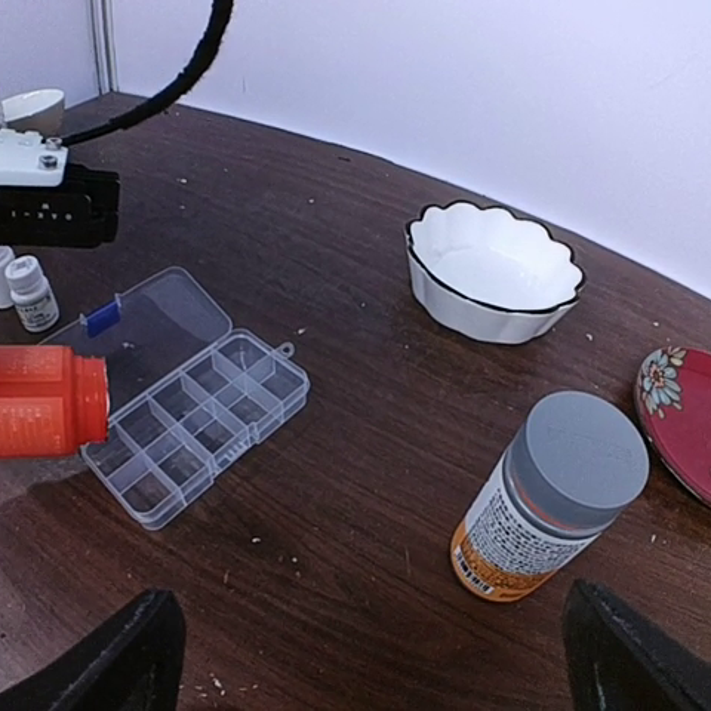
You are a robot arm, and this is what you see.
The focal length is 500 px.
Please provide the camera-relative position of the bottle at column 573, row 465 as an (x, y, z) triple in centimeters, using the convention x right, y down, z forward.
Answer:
7.2, 3.9, 16.0
